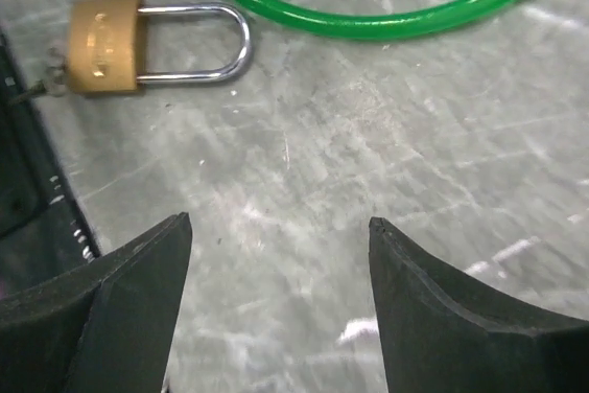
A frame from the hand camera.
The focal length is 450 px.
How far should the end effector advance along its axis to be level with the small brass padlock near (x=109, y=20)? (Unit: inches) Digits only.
6.2
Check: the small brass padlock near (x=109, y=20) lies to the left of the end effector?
yes
